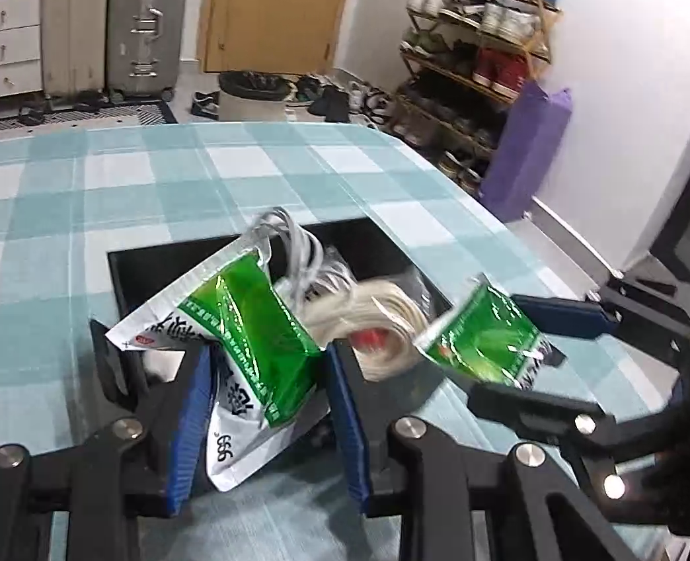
the point at (178,524) distance from lens: 6.4 in
the point at (2,343) distance from lens: 7.5 in
the point at (442,410) depth estimate: 10.5 in
camera depth of the point at (103,354): 6.3 in
d(the point at (151,437), the point at (581,337)): 7.4 in
farther from camera (the point at (581,337) vs the point at (162,90)): The point at (162,90)
